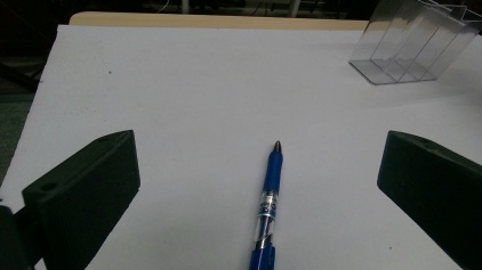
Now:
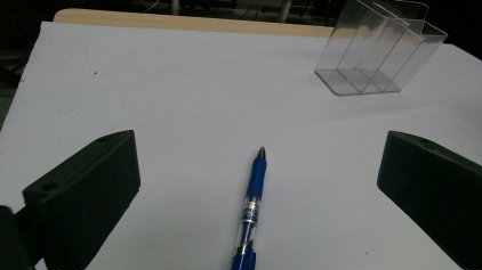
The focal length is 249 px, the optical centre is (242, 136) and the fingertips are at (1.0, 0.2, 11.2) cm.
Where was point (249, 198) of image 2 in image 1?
[266, 192]
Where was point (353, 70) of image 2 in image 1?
[389, 60]
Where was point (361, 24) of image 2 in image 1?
[395, 17]
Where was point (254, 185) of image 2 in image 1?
[271, 179]
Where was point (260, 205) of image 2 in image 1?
[278, 199]
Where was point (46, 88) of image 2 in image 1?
[63, 88]
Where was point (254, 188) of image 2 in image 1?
[270, 182]
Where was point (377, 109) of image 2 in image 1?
[412, 99]
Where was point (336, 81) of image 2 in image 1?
[372, 71]
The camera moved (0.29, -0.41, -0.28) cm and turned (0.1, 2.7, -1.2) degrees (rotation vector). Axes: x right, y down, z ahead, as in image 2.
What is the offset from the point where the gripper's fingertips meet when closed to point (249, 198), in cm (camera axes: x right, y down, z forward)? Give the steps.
Same point in image 1: (266, 192)
Lens distortion: small
With the camera's turn undone = (266, 192) rotated by (-0.1, -2.7, 1.2) degrees = (253, 193)
Shift in y = 193 - 198 = -5 px, too small to triangulate
Estimated depth: about 18.0 cm
Right of the camera = (x - centre x) * depth / focal length = (249 - 242) * 18.0 / 249 = 0.5 cm
Down from the camera = (y - centre y) * depth / focal length = (198 - 136) * 18.0 / 249 = 4.5 cm
Offset = (right, down, depth) - fingertips = (0.5, 4.5, 18.0) - (1.0, 0.2, 11.2) = (-0.5, 4.3, 6.8) cm
Would closing now pinch that exact spot? no
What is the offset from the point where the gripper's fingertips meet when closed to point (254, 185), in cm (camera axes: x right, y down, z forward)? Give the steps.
Same point in image 1: (271, 179)
Lens distortion: small
With the camera's turn undone = (271, 179) rotated by (-0.1, -2.7, 1.2) degrees = (258, 180)
Shift in y = 180 - 185 = -5 px, too small to triangulate
Estimated depth: about 18.9 cm
Right of the camera = (x - centre x) * depth / focal length = (254 - 242) * 18.9 / 249 = 0.9 cm
Down from the camera = (y - centre y) * depth / focal length = (185 - 136) * 18.9 / 249 = 3.7 cm
Offset = (right, down, depth) - fingertips = (0.9, 3.7, 18.9) - (1.0, 0.2, 11.2) = (-0.1, 3.5, 7.7) cm
Would closing now pinch that exact spot? no
